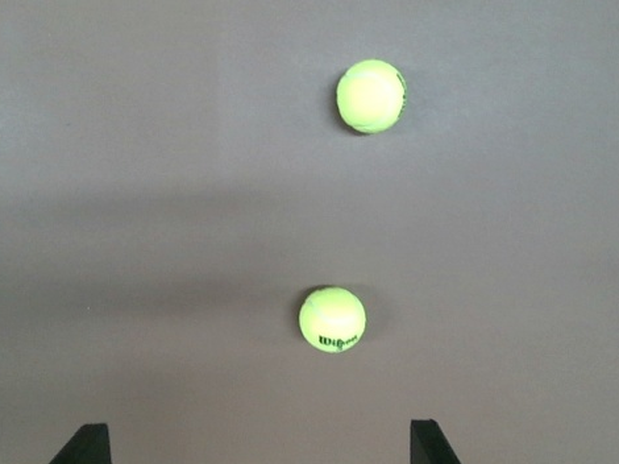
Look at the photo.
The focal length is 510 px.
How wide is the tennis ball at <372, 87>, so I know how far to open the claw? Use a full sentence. Edge to edge, the tennis ball at <372, 87> spans 6.2 cm.
